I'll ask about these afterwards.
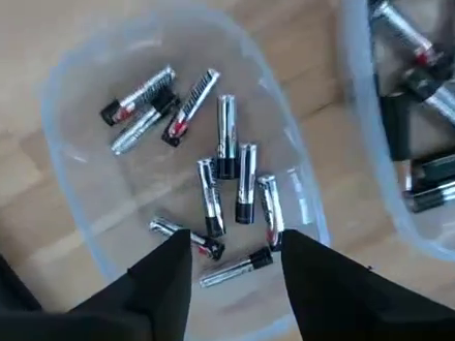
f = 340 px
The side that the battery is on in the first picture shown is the left.
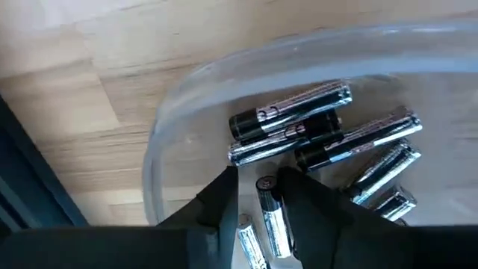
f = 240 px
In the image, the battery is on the right.
